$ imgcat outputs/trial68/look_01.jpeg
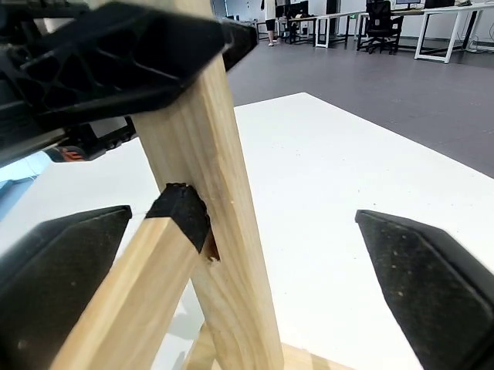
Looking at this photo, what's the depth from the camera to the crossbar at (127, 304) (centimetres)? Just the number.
5.8

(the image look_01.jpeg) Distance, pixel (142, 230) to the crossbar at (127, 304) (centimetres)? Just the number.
2.1

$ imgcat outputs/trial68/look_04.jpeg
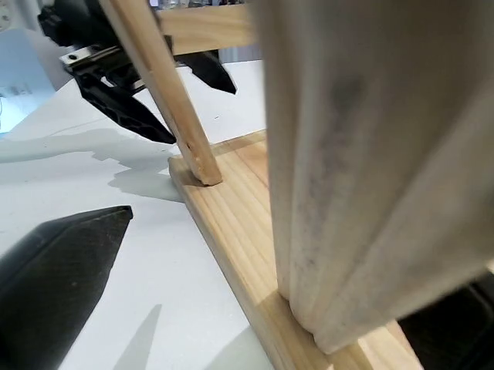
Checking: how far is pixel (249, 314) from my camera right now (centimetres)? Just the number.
14.0

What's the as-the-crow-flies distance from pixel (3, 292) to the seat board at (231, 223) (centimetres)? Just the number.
13.5

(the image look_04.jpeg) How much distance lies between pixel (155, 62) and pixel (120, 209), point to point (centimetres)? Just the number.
11.5

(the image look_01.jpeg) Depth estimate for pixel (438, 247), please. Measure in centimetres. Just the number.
6.5

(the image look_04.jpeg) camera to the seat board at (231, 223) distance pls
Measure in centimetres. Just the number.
18.0

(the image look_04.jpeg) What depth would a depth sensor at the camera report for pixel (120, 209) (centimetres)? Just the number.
10.3

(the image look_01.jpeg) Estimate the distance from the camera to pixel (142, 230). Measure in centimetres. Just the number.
7.1

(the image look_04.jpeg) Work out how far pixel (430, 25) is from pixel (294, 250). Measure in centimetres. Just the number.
5.7

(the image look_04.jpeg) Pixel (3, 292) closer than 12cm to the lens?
yes

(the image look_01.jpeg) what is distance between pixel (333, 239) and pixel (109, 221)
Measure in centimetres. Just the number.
22.6

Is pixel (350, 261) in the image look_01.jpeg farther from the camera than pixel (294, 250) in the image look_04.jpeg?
yes

